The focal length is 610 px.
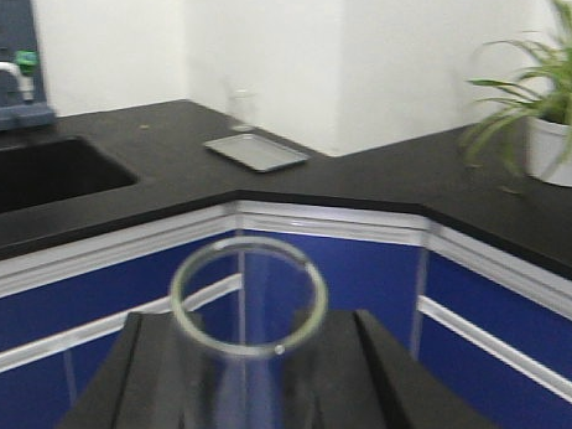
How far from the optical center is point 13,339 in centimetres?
104.1

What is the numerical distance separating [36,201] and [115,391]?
153.3 centimetres

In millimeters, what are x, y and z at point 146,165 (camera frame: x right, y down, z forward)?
(-309, -108, 1334)

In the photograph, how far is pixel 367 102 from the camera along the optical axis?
141.3 centimetres

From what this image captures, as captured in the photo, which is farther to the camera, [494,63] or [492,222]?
[494,63]

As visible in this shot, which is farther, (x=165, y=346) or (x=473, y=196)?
(x=473, y=196)

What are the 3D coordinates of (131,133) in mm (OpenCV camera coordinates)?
(-400, -211, 1558)

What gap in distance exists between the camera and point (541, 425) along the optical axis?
1.13 metres

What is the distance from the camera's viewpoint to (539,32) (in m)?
1.70

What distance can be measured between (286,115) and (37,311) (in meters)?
0.76

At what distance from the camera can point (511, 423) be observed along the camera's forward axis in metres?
1.18

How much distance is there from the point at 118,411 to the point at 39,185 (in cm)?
153.5

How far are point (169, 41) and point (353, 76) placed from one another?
2.337ft

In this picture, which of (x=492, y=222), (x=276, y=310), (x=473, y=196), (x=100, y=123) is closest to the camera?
(x=276, y=310)

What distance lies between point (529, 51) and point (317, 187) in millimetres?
542

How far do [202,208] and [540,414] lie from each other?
0.71 m

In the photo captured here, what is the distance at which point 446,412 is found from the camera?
0.09m

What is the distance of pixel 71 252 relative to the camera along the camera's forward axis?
41.17 inches

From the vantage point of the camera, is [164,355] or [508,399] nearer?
[164,355]

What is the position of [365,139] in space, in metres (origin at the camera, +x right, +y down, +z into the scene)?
(0.187, -0.177, 1.451)

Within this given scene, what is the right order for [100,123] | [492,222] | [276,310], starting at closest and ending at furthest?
[276,310]
[492,222]
[100,123]

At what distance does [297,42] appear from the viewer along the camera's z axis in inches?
55.65

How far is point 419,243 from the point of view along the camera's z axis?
1245 millimetres
